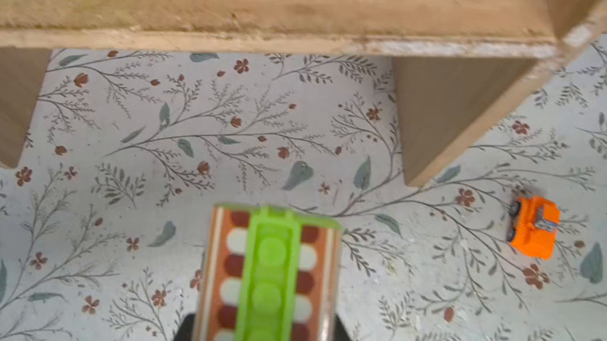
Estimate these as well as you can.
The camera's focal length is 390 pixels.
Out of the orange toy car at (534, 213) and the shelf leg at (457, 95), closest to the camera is the shelf leg.
